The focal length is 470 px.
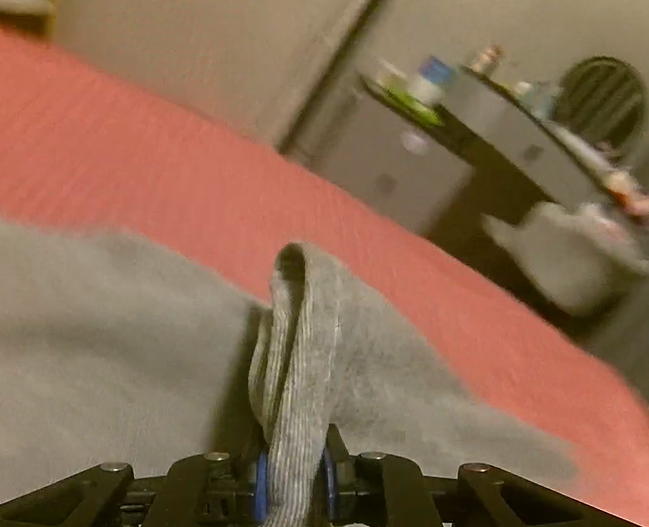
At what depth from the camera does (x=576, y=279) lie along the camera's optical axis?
4.522ft

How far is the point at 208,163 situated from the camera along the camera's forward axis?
0.409 m

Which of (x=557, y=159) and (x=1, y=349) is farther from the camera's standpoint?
(x=557, y=159)

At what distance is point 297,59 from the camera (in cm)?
173.6

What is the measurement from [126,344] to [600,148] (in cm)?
212.2

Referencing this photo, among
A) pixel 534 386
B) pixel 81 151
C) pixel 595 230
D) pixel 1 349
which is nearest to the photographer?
pixel 1 349

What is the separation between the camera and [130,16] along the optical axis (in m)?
1.606

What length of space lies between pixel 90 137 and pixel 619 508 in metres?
0.593

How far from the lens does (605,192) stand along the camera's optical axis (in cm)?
152.0

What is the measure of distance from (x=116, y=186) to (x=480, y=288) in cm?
44.8

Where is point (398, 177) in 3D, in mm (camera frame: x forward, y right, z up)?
(1492, 238, 282)

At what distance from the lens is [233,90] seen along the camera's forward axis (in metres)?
1.784

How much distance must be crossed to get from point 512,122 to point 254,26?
102.1 centimetres

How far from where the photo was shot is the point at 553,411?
424 millimetres

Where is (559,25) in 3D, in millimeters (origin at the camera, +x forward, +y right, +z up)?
(1542, 944, 978)

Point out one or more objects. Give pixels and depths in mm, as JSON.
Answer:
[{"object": "pink ribbed bedspread", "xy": [99, 142], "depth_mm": 331}]

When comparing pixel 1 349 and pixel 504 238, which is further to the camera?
pixel 504 238

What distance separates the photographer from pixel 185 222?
31.2 centimetres
